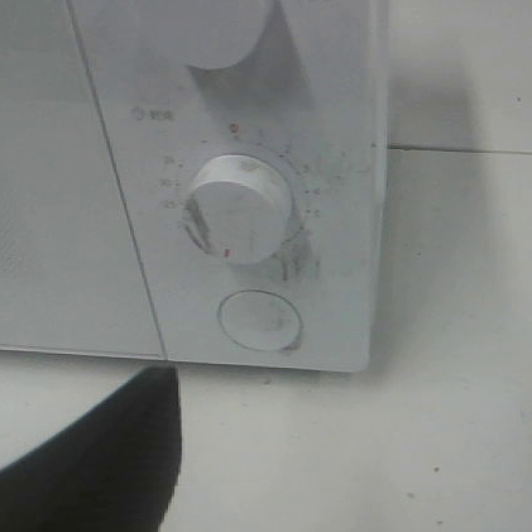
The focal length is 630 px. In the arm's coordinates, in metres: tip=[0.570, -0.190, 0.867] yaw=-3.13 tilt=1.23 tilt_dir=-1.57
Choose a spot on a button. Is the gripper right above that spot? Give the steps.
Button: at (257, 320)
Going straight down, the gripper lands: below the image
Error right in the image ≈ -0.037 m
Error up in the image ≈ 0.114 m
Image right, in the arm's axes = (cos(yaw), sin(yaw)) = (cos(-3.13), sin(-3.13)) = (-1.000, -0.012)
Image up, in the arm's axes = (-sin(yaw), cos(yaw)) = (0.012, -1.000)
Move = error right · image right + error up · image up = -0.037 · (-1.000, -0.012) + 0.114 · (0.012, -1.000) = (0.038, -0.114) m
Goal = tip + move = (0.570, -0.190) + (0.038, -0.114) = (0.608, -0.304) m
Distance to move = √(0.038² + (-0.114)²) = 0.120 m
Lined up (within 0.02 m)? 0.120 ≥ 0.02, so no
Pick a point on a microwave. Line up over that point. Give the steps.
Microwave: at (171, 128)
Going straight down, the gripper lands: below the image
Error right in the image ≈ -0.064 m
Error up in the image ≈ 0.123 m
Image right, in the arm's axes = (cos(yaw), sin(yaw)) = (cos(-3.13), sin(-3.13)) = (-1.000, -0.012)
Image up, in the arm's axes = (-sin(yaw), cos(yaw)) = (0.012, -1.000)
Move = error right · image right + error up · image up = -0.064 · (-1.000, -0.012) + 0.123 · (0.012, -1.000) = (0.065, -0.122) m
Goal = tip + move = (0.570, -0.190) + (0.065, -0.122) = (0.635, -0.312) m
Distance to move = √(0.065² + (-0.122)²) = 0.138 m
Already lined up (within 0.02 m)? 0.138 ≥ 0.02, so no
